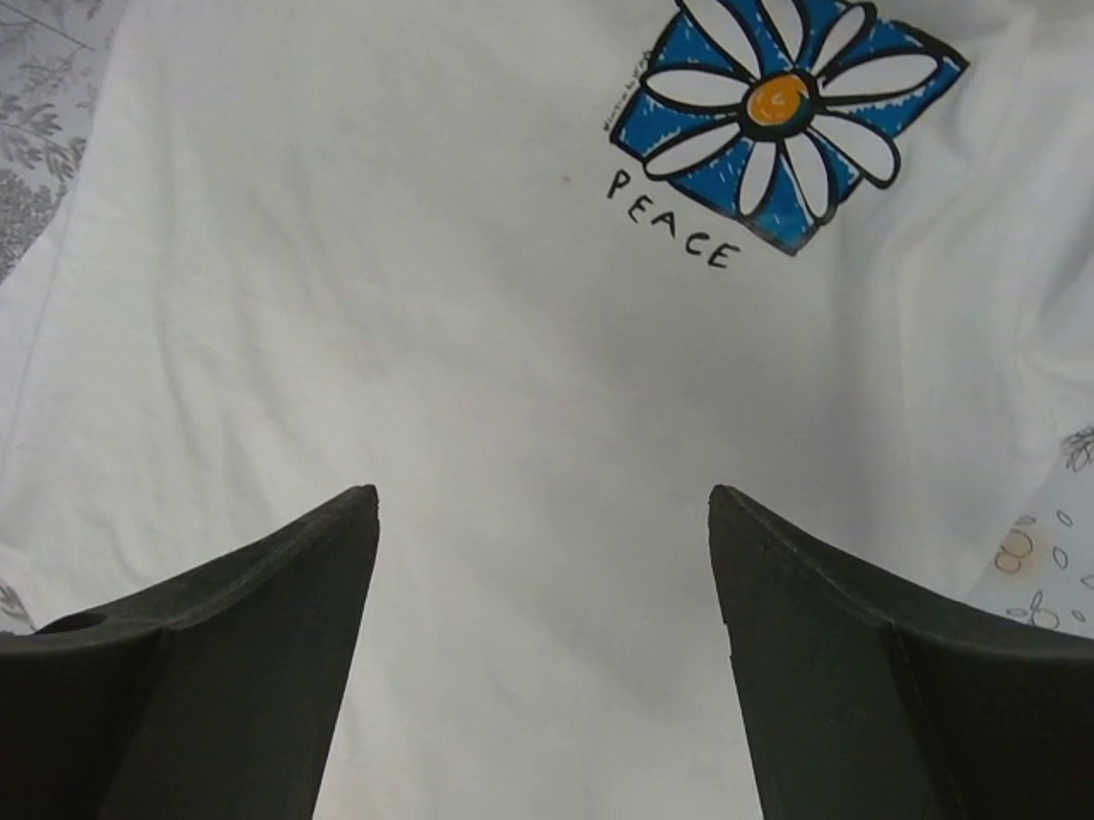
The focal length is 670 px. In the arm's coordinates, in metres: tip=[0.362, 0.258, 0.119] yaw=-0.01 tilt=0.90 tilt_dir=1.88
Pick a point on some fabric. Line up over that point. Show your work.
Fabric: at (549, 272)
Spot straight below the gripper: (646, 463)
Offset right in the picture ~ -0.037 m
Offset up in the picture ~ 0.071 m
Picture right, in the arm's axes = (cos(yaw), sin(yaw)) = (cos(-0.01), sin(-0.01)) = (1.000, -0.010)
Picture up, in the arm's axes = (-sin(yaw), cos(yaw)) = (0.010, 1.000)
Move = offset right * picture right + offset up * picture up = -0.037 * (1.000, -0.010) + 0.071 * (0.010, 1.000) = (-0.036, 0.071) m
Goal = tip + move = (0.362, 0.258) + (-0.036, 0.071) = (0.326, 0.329) m
Length of the move = sqrt((-0.036)**2 + 0.071**2) = 0.080 m
Lined up before moving (within 0.02 m)? 0.080 >= 0.02, so no
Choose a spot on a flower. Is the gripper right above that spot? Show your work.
Flower: at (780, 98)
Spot straight below the gripper: (646, 463)
Offset right in the picture ~ 0.045 m
Offset up in the picture ~ 0.120 m
Picture right, in the arm's axes = (cos(yaw), sin(yaw)) = (cos(-0.01), sin(-0.01)) = (1.000, -0.010)
Picture up, in the arm's axes = (-sin(yaw), cos(yaw)) = (0.010, 1.000)
Move = offset right * picture right + offset up * picture up = 0.045 * (1.000, -0.010) + 0.120 * (0.010, 1.000) = (0.046, 0.120) m
Goal = tip + move = (0.362, 0.258) + (0.046, 0.120) = (0.408, 0.378) m
Length of the move = sqrt(0.046**2 + 0.120**2) = 0.129 m
Lined up (within 0.02 m)? 0.129 >= 0.02, so no
